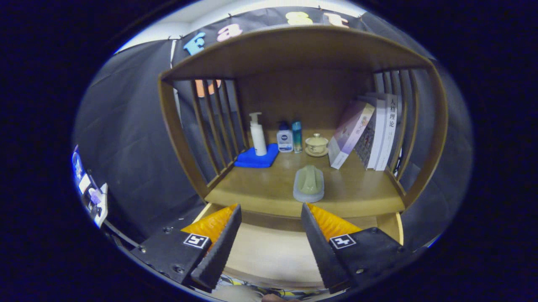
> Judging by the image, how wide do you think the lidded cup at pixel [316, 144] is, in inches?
3 inches
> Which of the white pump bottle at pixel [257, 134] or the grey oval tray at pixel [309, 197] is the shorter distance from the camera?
the grey oval tray
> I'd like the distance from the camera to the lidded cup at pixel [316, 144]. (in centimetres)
44 centimetres
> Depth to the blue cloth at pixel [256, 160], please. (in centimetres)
46 centimetres
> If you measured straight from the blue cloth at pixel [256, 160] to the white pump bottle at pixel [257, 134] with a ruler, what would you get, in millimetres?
110 millimetres
